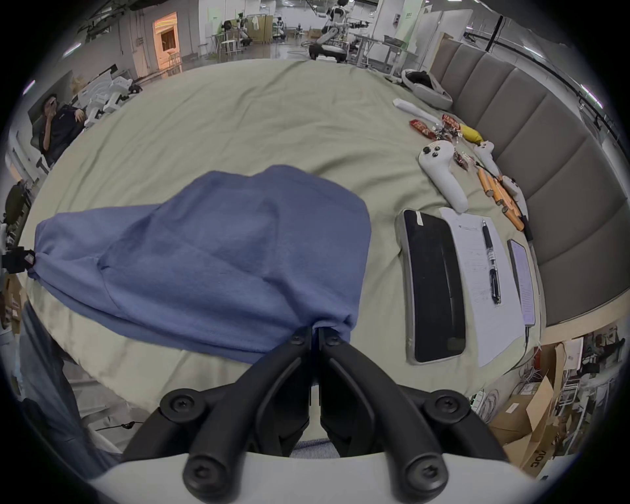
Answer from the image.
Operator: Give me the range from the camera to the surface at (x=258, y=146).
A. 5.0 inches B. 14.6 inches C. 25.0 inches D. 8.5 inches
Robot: D.
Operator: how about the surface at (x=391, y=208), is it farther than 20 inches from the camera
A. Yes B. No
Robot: B.
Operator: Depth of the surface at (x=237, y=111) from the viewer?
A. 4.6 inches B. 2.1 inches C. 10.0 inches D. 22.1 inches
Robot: C.
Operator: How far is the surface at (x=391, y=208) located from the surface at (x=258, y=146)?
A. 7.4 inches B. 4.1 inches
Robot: A.
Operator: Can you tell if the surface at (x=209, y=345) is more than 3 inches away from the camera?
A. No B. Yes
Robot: B.
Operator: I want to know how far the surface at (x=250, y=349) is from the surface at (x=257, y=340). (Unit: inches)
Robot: 0.4 inches
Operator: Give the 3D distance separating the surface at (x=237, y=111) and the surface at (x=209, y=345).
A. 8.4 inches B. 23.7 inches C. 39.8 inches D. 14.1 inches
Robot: D.
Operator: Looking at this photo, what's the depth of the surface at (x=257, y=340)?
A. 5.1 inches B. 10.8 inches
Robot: A.
